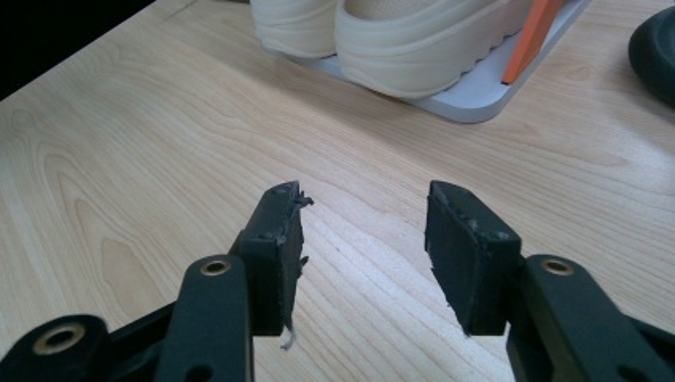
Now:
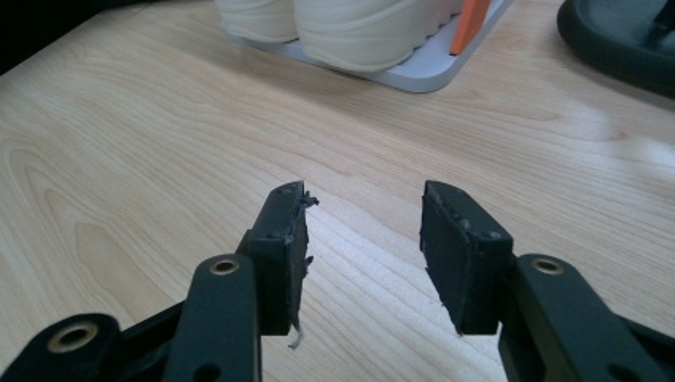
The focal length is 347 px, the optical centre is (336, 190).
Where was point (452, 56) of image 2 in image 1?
[504, 85]
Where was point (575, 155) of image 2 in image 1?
[645, 211]
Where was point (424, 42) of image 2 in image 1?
[472, 66]
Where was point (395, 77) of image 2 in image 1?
[439, 104]
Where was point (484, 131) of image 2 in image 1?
[537, 173]
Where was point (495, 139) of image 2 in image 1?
[550, 184]
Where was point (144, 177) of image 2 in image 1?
[171, 194]
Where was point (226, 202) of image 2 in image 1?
hidden
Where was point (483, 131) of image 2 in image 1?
[536, 173]
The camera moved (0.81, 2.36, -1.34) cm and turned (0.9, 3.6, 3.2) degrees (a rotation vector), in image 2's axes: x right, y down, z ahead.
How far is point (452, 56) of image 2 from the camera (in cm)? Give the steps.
In image 1: (504, 85)
Lens distortion: small
Without the rotation = (504, 85) rotated by (-0.9, -3.6, -3.2) degrees = (471, 85)
Parallax in y = 85 − 56 = 29 px
Pixels from centre = 85 − 190 = -105 px
Depth = (focal length × move down − pixels from centre × move ahead) / parallax = (347 × 2.36 − (-105) × (-1.34)) / 29 = (818.92 − 140.7) / 29 = 678.22 / 29 = 23.4 cm
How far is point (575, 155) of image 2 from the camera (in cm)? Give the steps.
In image 1: (645, 211)
Lens distortion: small
Without the rotation = (645, 211) rotated by (-0.9, -3.6, -3.2) degrees = (609, 199)
Parallax in y = 199 − 155 = 44 px
Pixels from centre = 199 − 190 = 9 px
Depth = (focal length × move down − pixels from centre × move ahead) / parallax = (347 × 2.36 − 9 × (-1.34)) / 44 = (818.92 − (-12.06)) / 44 = 830.98 / 44 = 18.9 cm
